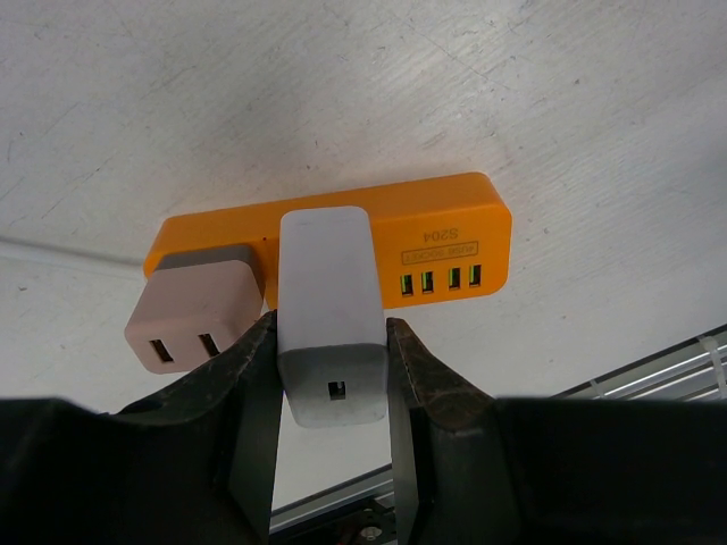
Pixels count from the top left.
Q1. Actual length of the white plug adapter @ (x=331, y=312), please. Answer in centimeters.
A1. 7.2

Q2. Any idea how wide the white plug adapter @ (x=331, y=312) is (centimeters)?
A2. 3.0

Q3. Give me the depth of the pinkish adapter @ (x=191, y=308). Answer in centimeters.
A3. 15.4

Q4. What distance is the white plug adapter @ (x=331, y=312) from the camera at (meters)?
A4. 0.126

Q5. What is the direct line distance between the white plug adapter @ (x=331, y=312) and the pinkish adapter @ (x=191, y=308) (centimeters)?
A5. 5.7

